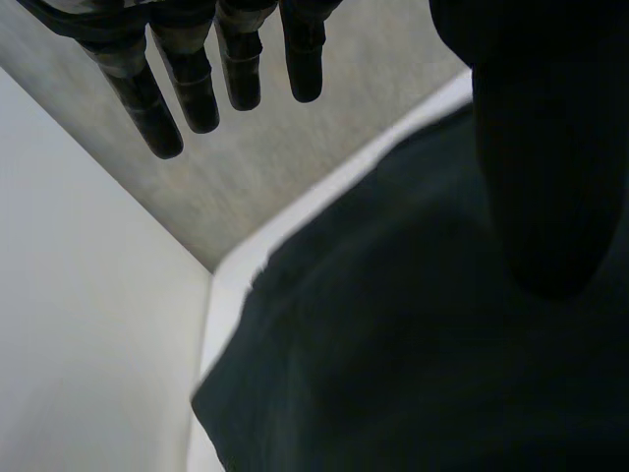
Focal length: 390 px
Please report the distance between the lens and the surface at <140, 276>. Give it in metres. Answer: Maybe 0.443 metres.
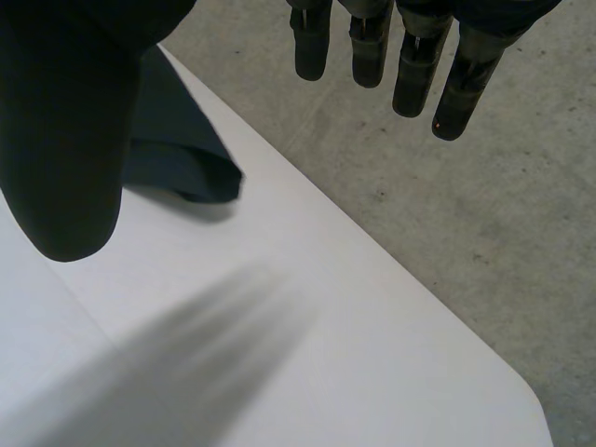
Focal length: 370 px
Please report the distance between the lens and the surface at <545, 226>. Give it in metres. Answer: Maybe 0.599 metres.
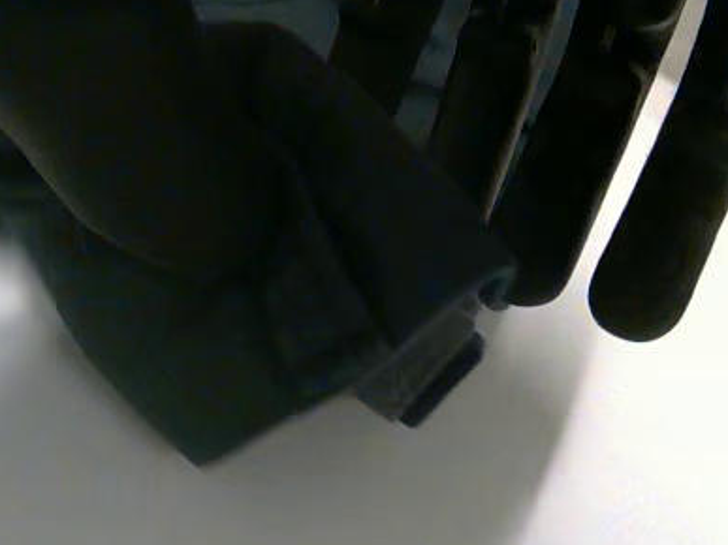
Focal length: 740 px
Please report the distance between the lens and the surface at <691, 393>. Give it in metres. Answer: Maybe 0.271 metres.
